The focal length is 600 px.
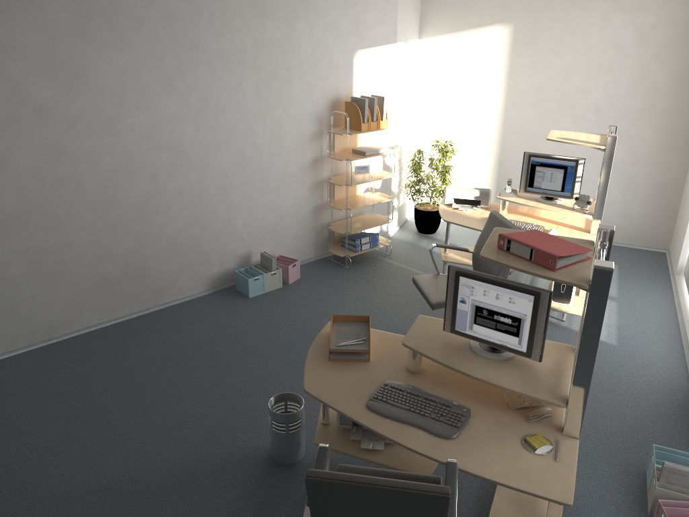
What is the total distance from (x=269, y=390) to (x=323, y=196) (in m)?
2.53

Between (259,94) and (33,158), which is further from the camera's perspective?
(259,94)

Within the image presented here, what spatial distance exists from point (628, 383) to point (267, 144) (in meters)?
3.60

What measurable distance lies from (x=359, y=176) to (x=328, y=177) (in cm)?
33

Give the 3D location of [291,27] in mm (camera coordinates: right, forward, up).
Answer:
(-477, 5324, 2056)

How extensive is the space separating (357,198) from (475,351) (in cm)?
347

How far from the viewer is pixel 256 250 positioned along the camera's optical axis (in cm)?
583

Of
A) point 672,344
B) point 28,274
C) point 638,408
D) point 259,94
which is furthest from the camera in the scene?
point 259,94

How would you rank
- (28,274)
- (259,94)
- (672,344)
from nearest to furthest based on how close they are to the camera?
(28,274)
(672,344)
(259,94)

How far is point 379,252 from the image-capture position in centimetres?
656

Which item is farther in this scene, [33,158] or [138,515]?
[33,158]

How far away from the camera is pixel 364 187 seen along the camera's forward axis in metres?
6.52

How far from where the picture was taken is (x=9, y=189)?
167 inches

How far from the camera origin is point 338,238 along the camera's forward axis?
6.41m

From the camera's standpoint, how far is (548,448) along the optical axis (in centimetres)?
260

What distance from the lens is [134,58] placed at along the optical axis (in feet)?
14.9

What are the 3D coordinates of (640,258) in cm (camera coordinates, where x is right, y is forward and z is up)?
(321, 646, 0)

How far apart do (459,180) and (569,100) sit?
4.99 feet

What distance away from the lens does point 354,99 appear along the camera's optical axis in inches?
228

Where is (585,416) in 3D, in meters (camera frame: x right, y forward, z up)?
(1.60, 3.96, -1.05)

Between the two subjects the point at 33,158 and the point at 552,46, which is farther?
the point at 552,46

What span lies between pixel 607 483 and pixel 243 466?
210cm

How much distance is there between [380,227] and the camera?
6876 millimetres
